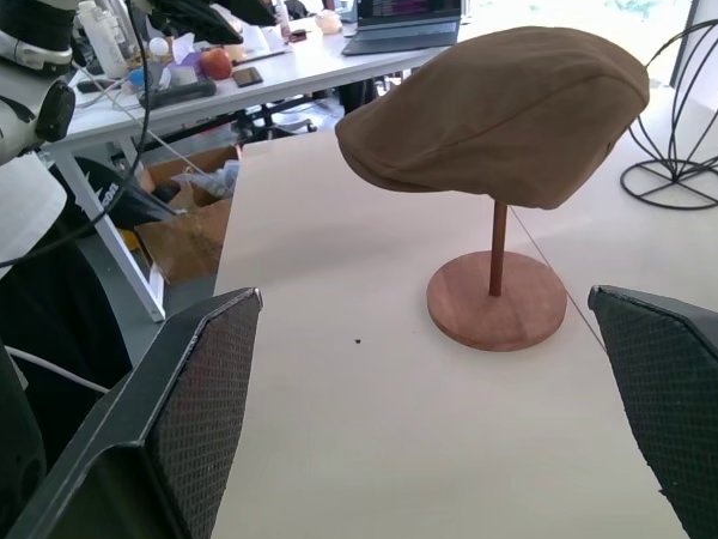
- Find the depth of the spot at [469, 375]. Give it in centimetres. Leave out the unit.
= 42.6
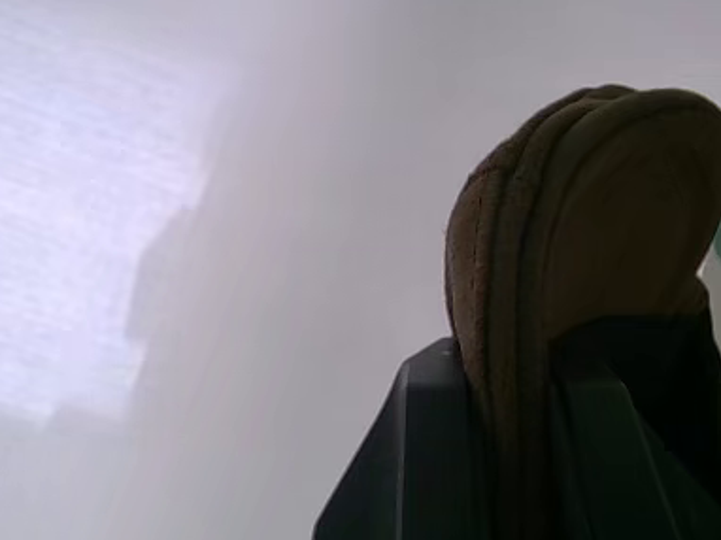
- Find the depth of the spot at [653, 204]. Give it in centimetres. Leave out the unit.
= 10.8
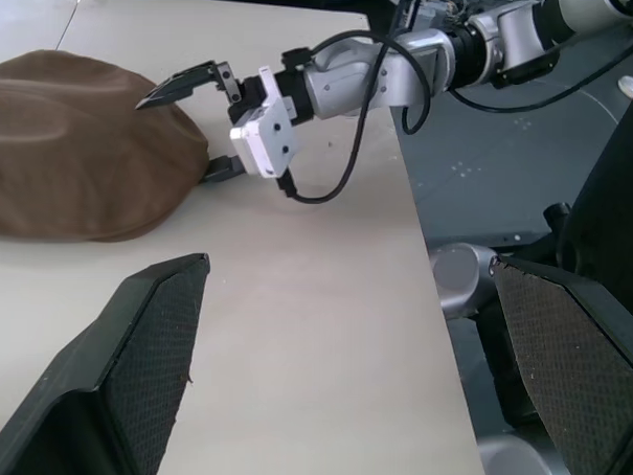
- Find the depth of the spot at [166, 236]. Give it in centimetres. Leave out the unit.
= 35.5
